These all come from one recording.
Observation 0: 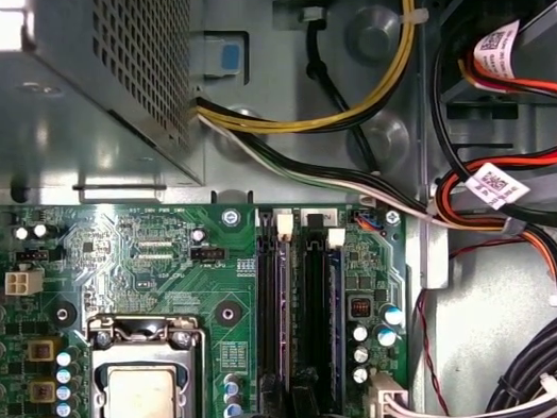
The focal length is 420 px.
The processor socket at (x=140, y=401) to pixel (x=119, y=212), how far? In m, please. 0.084 metres
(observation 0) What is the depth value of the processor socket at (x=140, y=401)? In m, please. 0.177 metres
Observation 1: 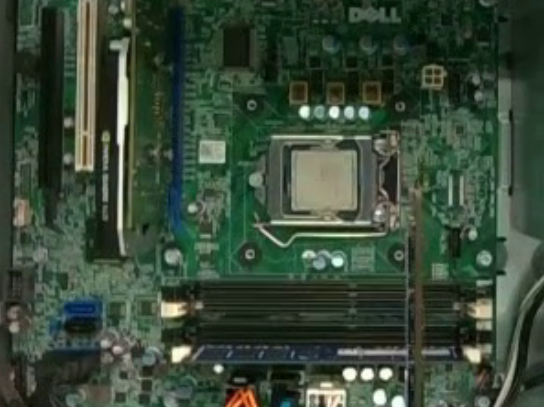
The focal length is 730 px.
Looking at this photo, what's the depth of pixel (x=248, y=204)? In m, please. 0.371 metres
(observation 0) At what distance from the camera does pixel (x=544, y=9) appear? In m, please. 0.129 metres
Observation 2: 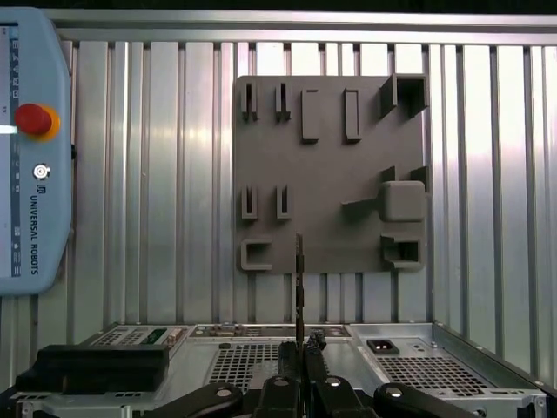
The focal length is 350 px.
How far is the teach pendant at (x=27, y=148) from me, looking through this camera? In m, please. 0.342 metres
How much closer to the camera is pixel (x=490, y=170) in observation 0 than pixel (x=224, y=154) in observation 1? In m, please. 0.253 metres
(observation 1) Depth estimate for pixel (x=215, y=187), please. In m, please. 0.373 metres
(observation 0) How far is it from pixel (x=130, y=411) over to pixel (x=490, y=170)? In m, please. 0.168 metres
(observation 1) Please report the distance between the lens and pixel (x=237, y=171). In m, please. 0.371 metres
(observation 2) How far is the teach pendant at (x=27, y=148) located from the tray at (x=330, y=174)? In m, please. 0.312 metres
